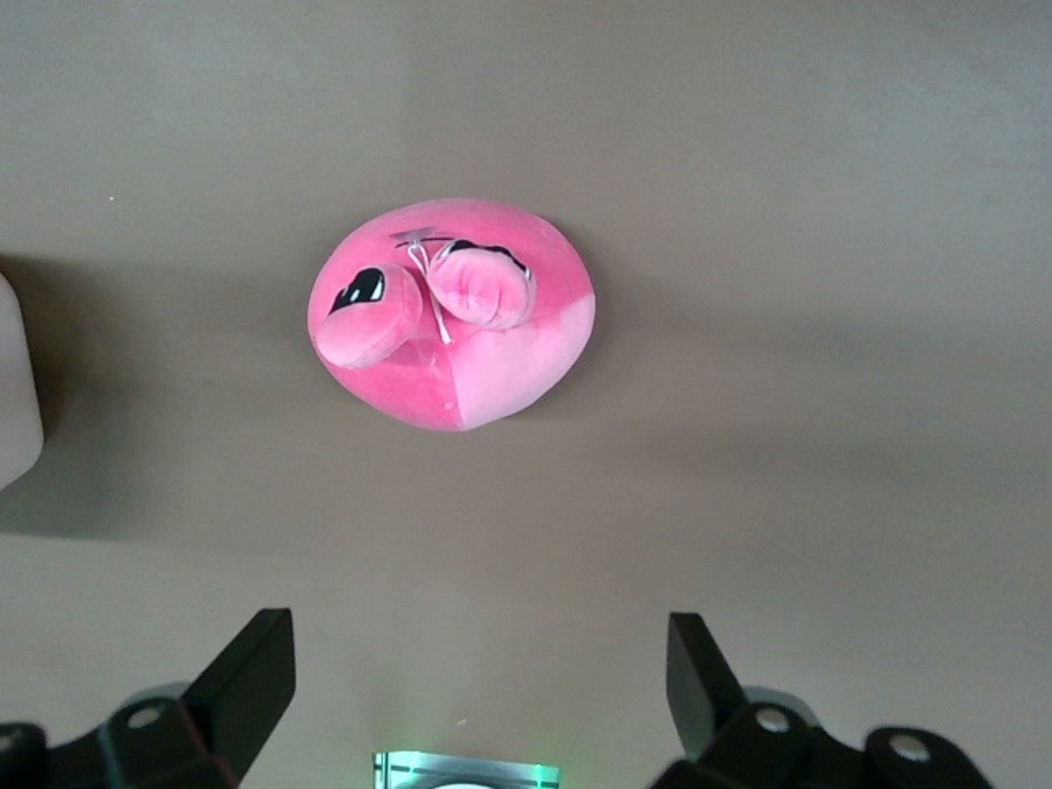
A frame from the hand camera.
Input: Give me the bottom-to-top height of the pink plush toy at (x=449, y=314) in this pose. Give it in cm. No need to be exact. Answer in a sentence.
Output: The pink plush toy at (x=449, y=314) rises 20 centimetres from the floor.
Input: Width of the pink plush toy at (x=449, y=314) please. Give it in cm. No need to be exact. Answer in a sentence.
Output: Measured across, the pink plush toy at (x=449, y=314) comes to 16 centimetres.
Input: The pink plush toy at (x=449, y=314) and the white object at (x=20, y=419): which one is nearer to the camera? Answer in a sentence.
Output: Of the pink plush toy at (x=449, y=314) and the white object at (x=20, y=419), nearest the camera position is the pink plush toy.
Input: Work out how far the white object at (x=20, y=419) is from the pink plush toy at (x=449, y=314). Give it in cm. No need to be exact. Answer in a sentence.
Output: Measured point to point, the white object at (x=20, y=419) and the pink plush toy at (x=449, y=314) are 40 centimetres apart.
